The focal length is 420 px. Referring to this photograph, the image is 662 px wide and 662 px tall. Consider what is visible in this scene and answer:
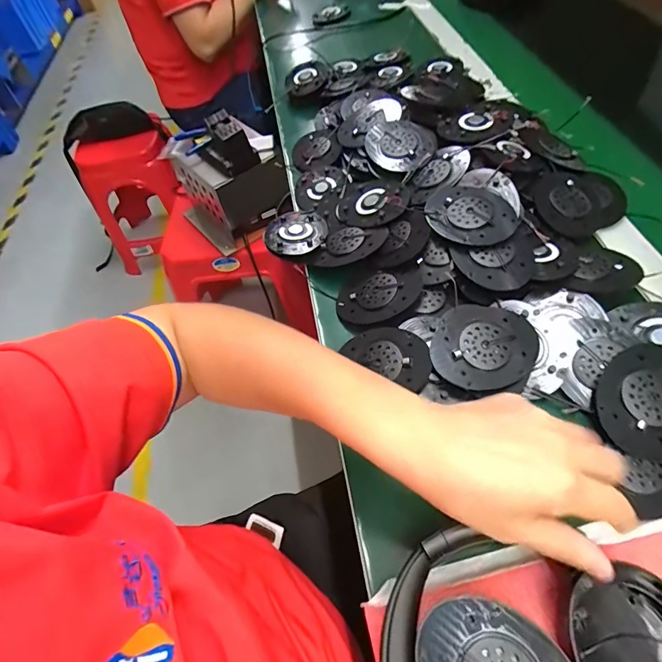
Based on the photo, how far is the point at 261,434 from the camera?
77.7 centimetres

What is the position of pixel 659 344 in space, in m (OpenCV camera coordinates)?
(0.258, 0.010, 0.333)

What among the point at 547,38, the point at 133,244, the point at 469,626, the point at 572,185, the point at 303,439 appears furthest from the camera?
the point at 133,244

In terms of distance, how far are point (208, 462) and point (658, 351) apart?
67.8 cm

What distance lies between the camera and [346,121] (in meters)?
0.53

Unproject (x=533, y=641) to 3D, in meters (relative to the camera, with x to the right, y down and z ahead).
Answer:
(0.111, 0.170, 0.232)

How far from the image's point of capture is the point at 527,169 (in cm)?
44.1

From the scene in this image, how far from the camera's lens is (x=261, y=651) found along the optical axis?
0.947ft

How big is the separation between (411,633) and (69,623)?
0.18 metres

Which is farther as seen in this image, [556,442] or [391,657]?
[391,657]

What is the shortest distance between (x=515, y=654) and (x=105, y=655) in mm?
206

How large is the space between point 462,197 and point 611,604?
0.34m

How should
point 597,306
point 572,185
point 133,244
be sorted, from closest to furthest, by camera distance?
point 597,306
point 572,185
point 133,244

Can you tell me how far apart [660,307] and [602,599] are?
229mm

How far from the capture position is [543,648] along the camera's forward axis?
230 mm

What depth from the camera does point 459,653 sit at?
0.765ft

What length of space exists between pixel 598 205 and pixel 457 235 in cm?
16.9

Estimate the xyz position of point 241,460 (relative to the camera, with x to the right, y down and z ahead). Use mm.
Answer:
(-163, 237, 775)

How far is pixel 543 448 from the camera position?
0.21 metres

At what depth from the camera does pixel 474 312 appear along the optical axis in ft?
1.19

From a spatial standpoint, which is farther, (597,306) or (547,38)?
(547,38)

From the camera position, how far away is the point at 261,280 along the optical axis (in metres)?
0.94
